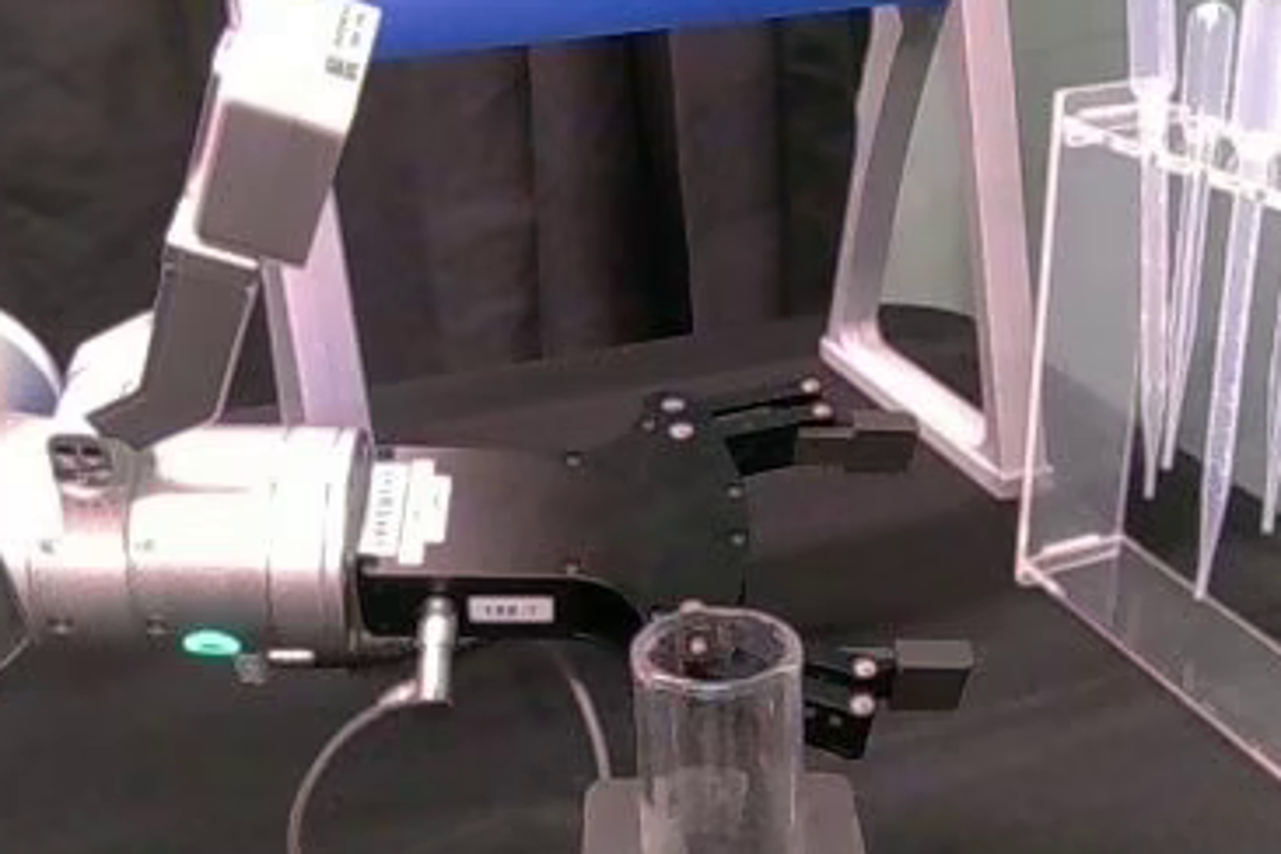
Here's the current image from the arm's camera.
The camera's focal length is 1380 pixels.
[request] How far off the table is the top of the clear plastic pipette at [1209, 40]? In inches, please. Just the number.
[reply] 8.6
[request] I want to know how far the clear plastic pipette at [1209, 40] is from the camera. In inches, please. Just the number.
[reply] 16.5
